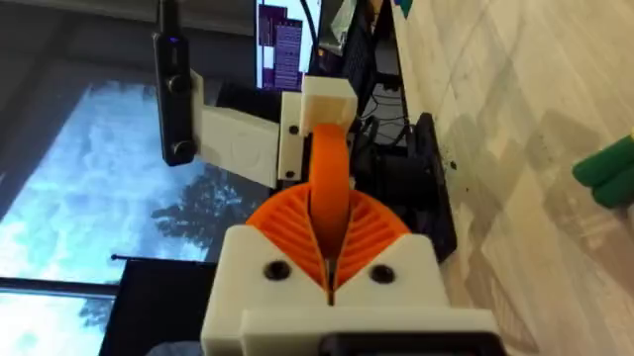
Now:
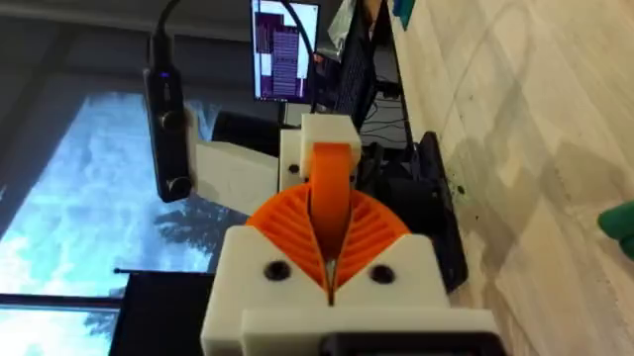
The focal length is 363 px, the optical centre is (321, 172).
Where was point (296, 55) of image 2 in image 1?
[298, 49]
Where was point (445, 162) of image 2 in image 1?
[439, 141]
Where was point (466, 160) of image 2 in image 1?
[458, 138]
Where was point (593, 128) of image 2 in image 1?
[575, 93]
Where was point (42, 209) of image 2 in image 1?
[40, 195]
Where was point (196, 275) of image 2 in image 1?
[193, 263]
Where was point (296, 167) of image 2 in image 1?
[296, 128]
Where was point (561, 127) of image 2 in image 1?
[546, 95]
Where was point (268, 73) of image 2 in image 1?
[270, 66]
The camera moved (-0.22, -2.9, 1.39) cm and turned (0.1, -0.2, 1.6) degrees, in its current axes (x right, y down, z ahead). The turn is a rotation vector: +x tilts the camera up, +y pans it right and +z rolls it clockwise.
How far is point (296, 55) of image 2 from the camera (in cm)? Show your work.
Same point in image 1: (298, 49)
Lens distortion: small
With the camera's turn undone = (298, 49) rotated by (-0.1, 0.2, -1.6) degrees = (296, 50)
Shift in y = 50 - 55 = -5 px, too small to triangulate
Estimated depth ≈ 190.0 cm
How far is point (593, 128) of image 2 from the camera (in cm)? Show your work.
Same point in image 1: (575, 93)
Lens distortion: small
With the camera's turn undone = (575, 93) rotated by (-0.1, 0.2, -1.6) degrees = (574, 86)
Shift in y = 86 - 128 = -42 px
Pixels from centre = 86 - 172 = -86 px
Depth = (focal length × move down - pixels from centre × move ahead) / shift = (363 × (-2.9) - (-86) × 1.39) / (-42) = (-1052.7 - (-119.54)) / (-42) = -933.16 / (-42) = 22.2 cm
